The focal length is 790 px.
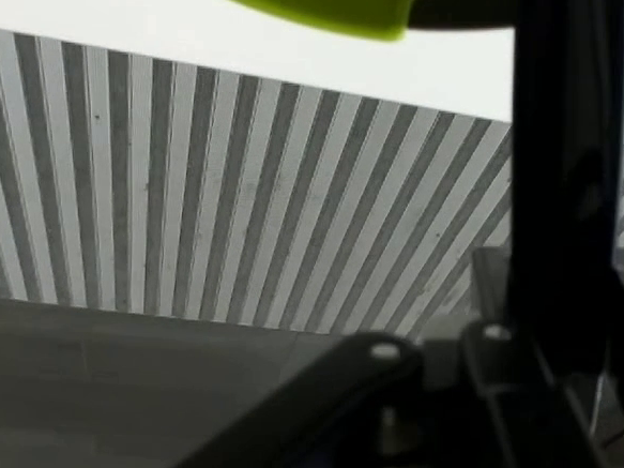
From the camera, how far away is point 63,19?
28.6cm

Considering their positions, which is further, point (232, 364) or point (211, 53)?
point (232, 364)

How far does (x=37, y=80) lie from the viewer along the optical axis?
4.781 feet

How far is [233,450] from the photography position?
0.328 ft

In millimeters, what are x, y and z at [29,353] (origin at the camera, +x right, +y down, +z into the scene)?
(-839, 360, 2512)

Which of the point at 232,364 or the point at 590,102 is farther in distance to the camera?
the point at 232,364

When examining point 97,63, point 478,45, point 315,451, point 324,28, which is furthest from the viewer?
point 97,63

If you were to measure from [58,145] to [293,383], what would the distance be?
62.60 inches

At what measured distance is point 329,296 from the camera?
7.058 ft

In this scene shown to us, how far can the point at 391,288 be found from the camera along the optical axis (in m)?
2.106

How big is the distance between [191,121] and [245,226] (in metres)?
0.387

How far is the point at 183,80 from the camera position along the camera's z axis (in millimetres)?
1442

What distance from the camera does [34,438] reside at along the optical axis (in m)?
3.177

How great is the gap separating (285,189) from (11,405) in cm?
166.0

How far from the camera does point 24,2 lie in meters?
0.281

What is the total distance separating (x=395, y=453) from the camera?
11.9 cm

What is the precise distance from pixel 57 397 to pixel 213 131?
1621 mm

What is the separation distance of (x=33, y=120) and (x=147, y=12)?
4.456ft

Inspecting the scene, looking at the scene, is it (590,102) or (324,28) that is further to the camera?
(324,28)

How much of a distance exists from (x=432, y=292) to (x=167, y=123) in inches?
35.95

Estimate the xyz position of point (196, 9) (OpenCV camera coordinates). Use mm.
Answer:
(-39, -78, 277)

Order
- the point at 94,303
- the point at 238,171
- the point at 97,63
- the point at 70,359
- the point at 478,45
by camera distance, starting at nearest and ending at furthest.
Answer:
1. the point at 478,45
2. the point at 97,63
3. the point at 238,171
4. the point at 94,303
5. the point at 70,359

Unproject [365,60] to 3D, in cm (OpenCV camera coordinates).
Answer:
(2.0, -6.5, 29.3)
